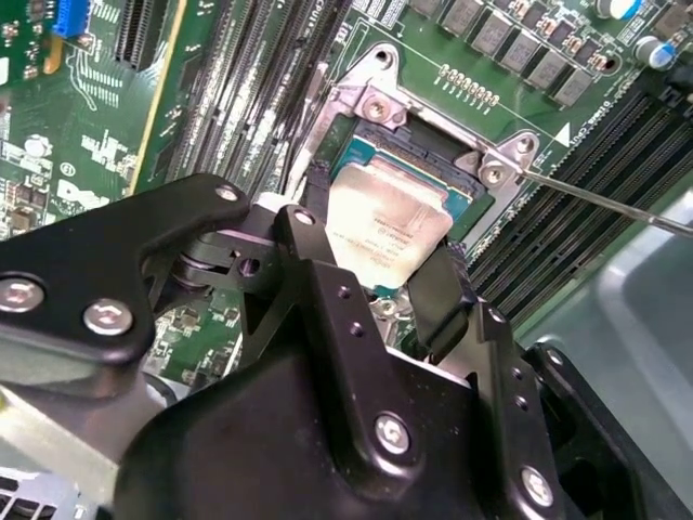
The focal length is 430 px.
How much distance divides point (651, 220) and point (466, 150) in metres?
0.06

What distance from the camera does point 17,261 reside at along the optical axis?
62mm

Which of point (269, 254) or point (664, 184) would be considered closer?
point (269, 254)

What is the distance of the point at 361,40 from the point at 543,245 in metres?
0.10

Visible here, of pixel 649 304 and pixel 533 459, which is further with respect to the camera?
pixel 649 304

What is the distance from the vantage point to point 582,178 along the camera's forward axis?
0.15 meters

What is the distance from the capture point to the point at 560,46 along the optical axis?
0.413 feet

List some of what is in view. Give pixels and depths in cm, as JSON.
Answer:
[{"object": "cpu", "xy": [384, 223], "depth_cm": 14.5}, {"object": "thin locking lever", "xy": [606, 206], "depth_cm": 11.3}]

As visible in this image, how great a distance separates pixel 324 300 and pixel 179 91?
0.265ft

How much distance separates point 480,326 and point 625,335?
8.1cm

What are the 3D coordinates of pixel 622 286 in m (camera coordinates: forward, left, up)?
(0.166, -0.108, -0.011)

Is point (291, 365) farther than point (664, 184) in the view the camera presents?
No

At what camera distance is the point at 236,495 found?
0.169 feet

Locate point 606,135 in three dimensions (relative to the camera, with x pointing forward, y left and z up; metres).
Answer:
(0.140, -0.086, 0.040)

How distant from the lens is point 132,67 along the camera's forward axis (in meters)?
0.12

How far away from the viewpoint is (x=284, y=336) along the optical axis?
0.09 metres

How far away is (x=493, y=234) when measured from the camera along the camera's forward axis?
0.544 ft

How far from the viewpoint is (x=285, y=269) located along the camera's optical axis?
97mm
